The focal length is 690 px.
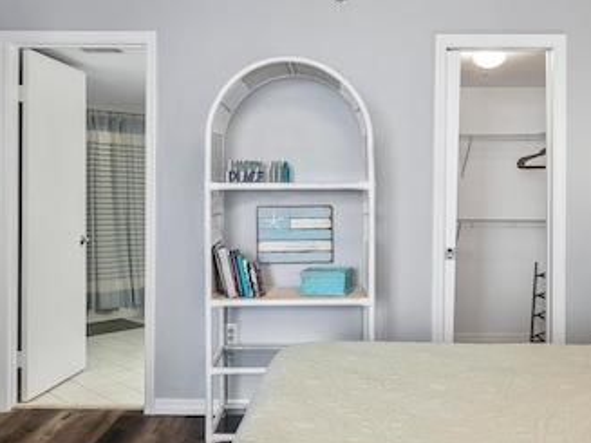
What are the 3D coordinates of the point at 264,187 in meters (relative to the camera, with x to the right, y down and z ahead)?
(-0.15, -0.18, 3.53)

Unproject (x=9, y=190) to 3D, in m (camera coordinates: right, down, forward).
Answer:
(-1.65, -0.18, 4.04)

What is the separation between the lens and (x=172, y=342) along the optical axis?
4.01m

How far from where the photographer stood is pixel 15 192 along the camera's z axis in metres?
4.08

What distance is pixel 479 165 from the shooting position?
19.2ft

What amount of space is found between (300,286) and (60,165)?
1.91 metres

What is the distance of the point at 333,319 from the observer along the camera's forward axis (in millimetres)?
4043

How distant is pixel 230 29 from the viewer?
13.0 ft

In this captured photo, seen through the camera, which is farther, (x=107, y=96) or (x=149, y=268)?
(x=107, y=96)

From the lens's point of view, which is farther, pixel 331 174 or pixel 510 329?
pixel 510 329

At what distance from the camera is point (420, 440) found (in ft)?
5.57

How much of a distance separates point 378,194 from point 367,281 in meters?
0.56

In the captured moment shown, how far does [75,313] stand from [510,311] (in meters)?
3.53

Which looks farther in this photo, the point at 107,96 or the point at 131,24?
the point at 107,96

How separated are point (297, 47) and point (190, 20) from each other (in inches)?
24.8

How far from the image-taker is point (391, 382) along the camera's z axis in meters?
2.23

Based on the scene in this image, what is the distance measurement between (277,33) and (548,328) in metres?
2.30

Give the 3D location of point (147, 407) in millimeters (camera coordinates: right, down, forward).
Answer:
(-846, 1064, 4002)

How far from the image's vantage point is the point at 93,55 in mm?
5222

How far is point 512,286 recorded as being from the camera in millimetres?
5889

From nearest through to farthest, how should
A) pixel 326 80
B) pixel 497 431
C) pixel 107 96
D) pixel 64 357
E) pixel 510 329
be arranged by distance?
pixel 497 431 → pixel 326 80 → pixel 64 357 → pixel 510 329 → pixel 107 96

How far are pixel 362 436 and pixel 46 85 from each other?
3400mm

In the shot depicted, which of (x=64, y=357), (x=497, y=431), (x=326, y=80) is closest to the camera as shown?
(x=497, y=431)
